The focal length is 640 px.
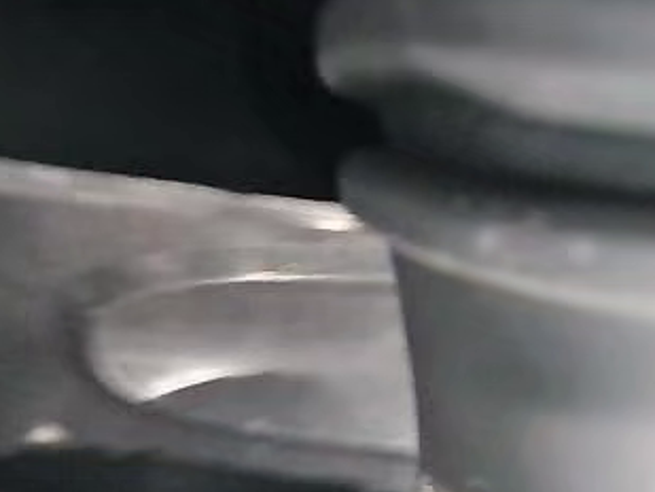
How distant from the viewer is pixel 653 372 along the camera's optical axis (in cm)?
4.3

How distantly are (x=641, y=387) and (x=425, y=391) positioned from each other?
0.061ft

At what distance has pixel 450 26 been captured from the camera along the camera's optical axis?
0.044 m

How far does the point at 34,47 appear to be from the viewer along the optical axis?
80 millimetres

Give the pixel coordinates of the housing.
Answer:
(1, 336)

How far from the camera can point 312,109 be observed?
8.0 cm

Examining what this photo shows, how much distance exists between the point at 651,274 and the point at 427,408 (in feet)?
0.079

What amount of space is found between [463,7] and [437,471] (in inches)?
1.52

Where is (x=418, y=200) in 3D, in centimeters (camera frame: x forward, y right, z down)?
(4.8, 0.7, -0.3)

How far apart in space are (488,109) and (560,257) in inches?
0.44

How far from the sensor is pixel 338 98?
0.080m

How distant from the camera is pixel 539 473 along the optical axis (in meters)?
0.049

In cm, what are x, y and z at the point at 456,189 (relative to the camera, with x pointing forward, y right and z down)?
(4.6, 0.9, -0.4)

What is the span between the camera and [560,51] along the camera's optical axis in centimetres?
4.0

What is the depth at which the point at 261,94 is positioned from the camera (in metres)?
0.081
